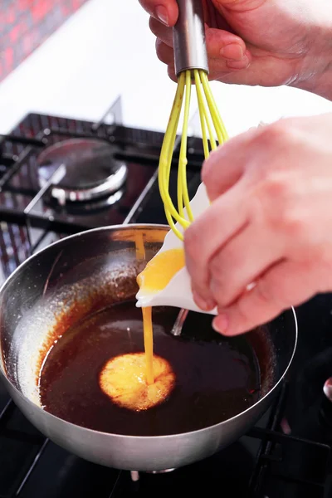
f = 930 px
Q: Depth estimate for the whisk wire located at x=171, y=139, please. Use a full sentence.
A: The whisk wire located at x=171, y=139 has a depth from the camera of 573 mm.
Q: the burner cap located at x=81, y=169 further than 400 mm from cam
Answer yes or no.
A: yes
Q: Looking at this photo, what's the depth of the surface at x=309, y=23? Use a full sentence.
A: The estimated depth of the surface at x=309, y=23 from the camera is 748 mm.
